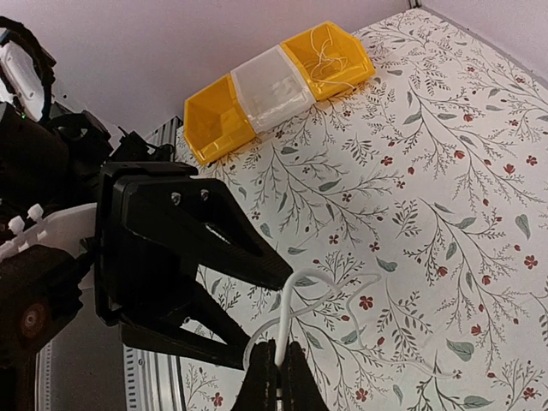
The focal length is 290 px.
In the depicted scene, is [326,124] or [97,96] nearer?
[326,124]

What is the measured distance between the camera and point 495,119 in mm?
333

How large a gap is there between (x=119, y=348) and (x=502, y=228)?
0.610m

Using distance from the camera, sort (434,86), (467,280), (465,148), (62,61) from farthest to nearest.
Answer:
(62,61)
(434,86)
(465,148)
(467,280)

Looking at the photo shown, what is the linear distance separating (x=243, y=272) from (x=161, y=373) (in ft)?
1.225

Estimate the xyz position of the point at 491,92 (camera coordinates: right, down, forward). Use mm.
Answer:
(346, -178, 357)

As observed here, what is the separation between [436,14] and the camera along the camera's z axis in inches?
20.24

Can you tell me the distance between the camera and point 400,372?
0.249m

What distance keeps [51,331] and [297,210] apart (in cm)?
35.0

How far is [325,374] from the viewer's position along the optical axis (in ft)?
0.926

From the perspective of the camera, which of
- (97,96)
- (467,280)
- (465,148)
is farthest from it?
(97,96)

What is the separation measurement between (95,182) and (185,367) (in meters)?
0.312

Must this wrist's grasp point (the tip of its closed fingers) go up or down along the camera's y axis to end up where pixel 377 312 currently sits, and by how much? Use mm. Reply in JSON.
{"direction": "down", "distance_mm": 68}

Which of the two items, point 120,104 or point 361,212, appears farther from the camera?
point 120,104

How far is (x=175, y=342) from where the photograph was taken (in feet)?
0.433

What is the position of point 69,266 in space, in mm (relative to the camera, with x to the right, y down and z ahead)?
(-93, 28, 108)

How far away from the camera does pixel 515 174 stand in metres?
0.286

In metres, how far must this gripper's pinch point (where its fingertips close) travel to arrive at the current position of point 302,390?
0.031

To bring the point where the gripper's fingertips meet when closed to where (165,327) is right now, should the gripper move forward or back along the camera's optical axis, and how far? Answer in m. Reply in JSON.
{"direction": "forward", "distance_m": 0.045}

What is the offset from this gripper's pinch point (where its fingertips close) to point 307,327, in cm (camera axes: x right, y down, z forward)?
(3.7, 9.3, 22.8)

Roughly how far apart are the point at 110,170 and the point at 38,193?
0.067 m

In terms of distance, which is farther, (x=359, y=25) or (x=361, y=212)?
(x=359, y=25)

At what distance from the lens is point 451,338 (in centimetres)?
24.2

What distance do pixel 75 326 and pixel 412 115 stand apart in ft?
2.594

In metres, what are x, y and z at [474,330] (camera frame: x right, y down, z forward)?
(0.206, 0.131, 0.233)

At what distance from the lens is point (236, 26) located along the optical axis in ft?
1.985

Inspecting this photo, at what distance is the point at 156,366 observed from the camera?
380 millimetres
